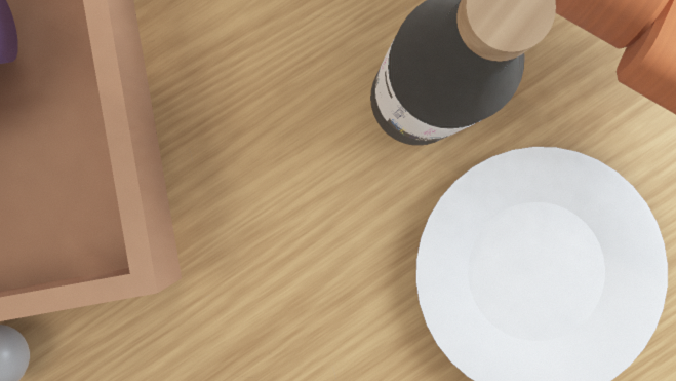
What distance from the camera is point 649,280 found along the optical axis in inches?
18.79

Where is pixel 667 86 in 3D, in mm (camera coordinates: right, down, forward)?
(161, -51, 379)

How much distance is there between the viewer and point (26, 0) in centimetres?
47.8

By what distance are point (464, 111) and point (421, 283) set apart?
0.528 ft

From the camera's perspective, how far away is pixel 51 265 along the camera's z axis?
0.477 meters

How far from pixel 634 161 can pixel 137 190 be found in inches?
12.02

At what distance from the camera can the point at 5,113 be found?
47.7 centimetres

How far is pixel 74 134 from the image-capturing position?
0.478 m

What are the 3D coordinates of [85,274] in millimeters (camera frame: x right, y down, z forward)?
(-155, 52, 477)

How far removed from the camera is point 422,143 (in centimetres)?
46.9

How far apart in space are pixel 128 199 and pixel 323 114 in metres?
0.138

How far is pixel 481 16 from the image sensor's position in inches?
10.13

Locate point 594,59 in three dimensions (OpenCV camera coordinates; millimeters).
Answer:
(163, -83, 492)

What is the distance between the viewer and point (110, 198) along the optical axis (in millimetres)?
478

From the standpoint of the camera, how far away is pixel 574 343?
48.2cm
